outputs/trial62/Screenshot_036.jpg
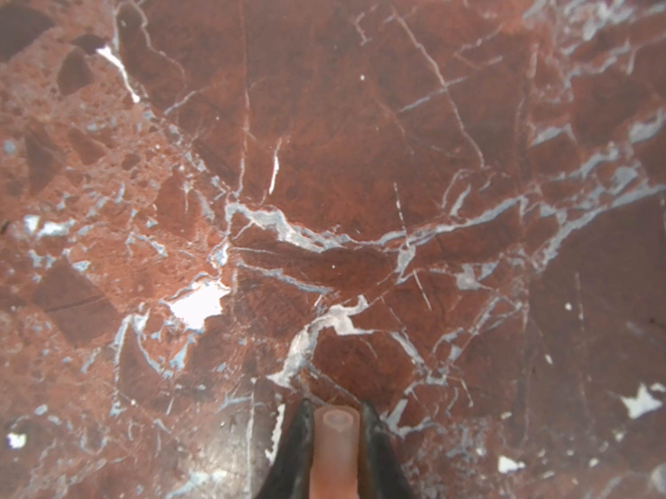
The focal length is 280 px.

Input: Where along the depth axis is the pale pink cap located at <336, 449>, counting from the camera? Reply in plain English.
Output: Roughly 9.1cm.
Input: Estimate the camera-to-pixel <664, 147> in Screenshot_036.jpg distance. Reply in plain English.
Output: Pixel <664, 147> in Screenshot_036.jpg sits about 10.4cm away.
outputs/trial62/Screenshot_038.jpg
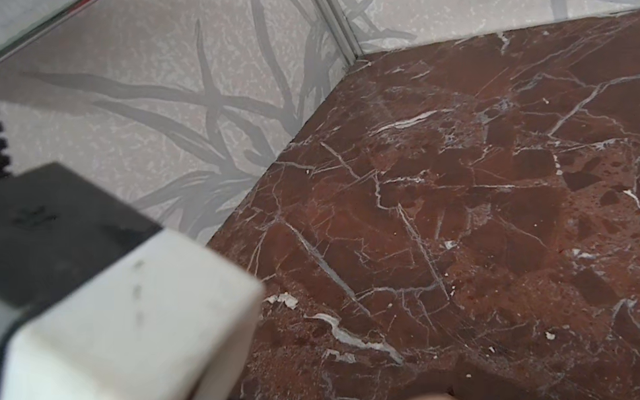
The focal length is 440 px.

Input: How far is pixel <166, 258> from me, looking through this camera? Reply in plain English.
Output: Estimated at 7.0cm.
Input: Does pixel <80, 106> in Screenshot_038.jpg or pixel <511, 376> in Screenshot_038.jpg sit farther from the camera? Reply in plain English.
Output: I'd go with pixel <80, 106> in Screenshot_038.jpg.
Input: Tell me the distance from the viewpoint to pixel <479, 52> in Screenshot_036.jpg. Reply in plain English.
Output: Estimated at 10.8cm.
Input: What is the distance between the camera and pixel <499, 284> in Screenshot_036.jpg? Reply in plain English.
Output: 10.0cm from the camera.
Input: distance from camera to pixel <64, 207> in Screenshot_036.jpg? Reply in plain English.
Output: Close to 10.6cm.
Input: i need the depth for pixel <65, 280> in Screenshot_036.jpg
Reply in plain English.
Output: About 10.3cm.
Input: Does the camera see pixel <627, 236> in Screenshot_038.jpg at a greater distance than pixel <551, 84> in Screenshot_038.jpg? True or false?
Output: False.
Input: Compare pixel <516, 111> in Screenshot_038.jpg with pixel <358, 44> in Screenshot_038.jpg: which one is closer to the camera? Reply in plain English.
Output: Pixel <516, 111> in Screenshot_038.jpg.
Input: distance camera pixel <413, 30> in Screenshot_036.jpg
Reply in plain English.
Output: The depth is 11.0cm.
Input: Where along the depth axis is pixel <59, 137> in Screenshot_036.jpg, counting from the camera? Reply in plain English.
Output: That's 10.9cm.
